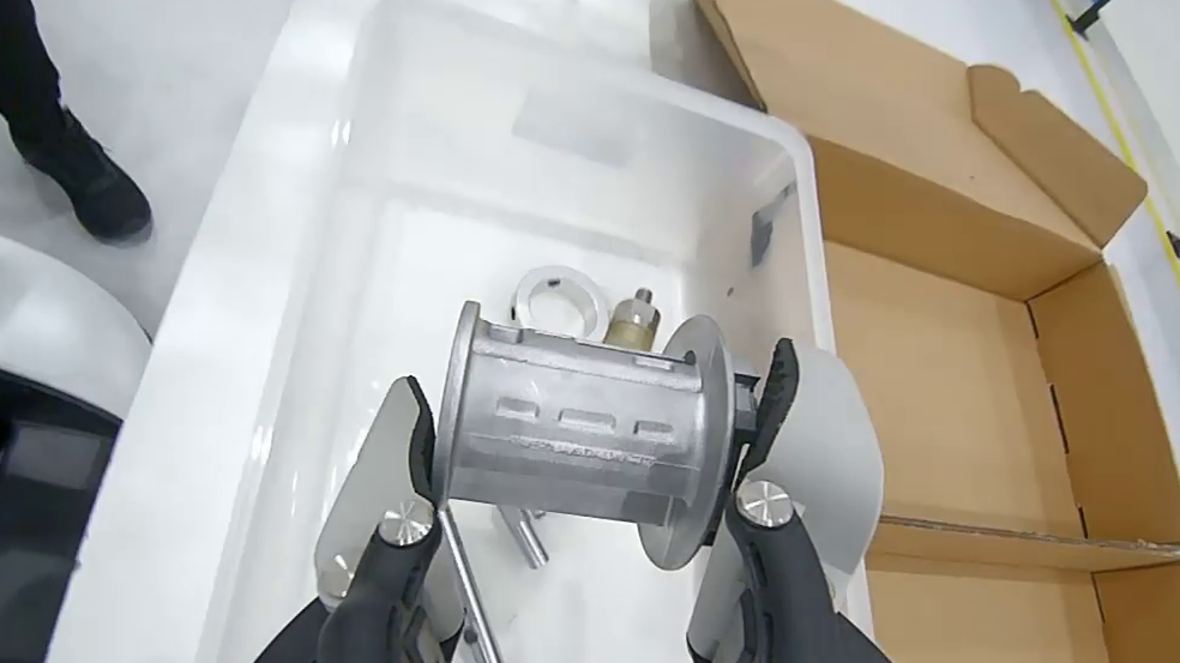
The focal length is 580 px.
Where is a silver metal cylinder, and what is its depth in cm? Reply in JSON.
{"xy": [575, 440], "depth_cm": 11.0}
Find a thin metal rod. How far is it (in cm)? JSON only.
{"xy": [486, 631], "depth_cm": 22.6}
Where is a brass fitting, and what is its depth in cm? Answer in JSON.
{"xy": [632, 320], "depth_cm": 28.8}
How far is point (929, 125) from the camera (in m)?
0.45
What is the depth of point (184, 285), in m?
0.24
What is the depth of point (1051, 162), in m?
0.46
